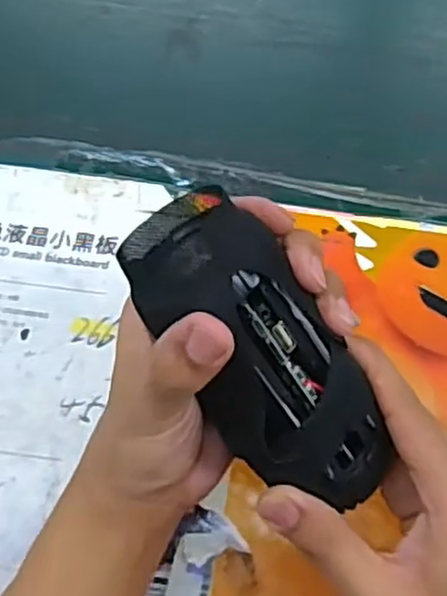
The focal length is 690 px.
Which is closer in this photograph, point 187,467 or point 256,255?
point 256,255

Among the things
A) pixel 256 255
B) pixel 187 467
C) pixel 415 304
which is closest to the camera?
pixel 256 255

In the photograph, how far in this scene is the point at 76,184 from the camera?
19.52 inches

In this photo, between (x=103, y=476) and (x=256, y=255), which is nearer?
(x=256, y=255)

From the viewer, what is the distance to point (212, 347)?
26.7 centimetres

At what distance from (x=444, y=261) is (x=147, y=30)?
301 millimetres

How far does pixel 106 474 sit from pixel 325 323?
12.4cm

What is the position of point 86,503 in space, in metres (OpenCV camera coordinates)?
(-0.061, 0.090, 0.343)

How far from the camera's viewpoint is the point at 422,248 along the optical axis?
0.470 metres

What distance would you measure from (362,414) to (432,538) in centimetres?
5.8

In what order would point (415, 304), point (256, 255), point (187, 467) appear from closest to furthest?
point (256, 255) → point (187, 467) → point (415, 304)

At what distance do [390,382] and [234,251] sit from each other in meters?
0.107

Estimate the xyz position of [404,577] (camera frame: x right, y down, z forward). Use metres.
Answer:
(0.078, 0.116, 0.315)

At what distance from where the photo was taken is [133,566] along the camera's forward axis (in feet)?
1.162

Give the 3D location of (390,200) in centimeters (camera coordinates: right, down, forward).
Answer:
(11.9, -6.9, 48.1)

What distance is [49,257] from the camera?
18.88 inches

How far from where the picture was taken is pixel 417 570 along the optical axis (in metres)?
0.318

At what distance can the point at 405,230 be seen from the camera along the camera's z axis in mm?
476

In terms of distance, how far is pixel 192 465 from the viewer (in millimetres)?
341

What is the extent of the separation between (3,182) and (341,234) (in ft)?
0.794

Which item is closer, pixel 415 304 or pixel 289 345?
pixel 289 345

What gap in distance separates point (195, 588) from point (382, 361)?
6.56 inches

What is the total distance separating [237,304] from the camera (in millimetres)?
283
